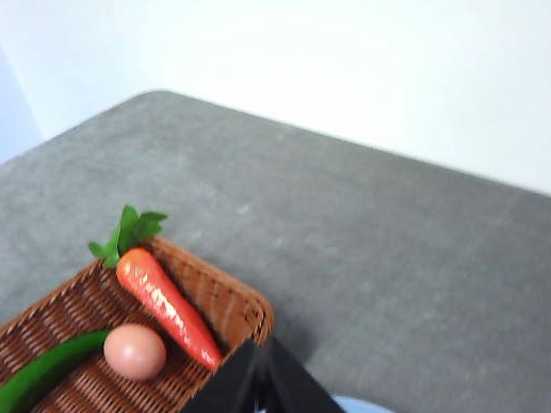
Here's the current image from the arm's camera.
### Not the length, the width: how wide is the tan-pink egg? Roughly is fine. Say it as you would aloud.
Six centimetres.

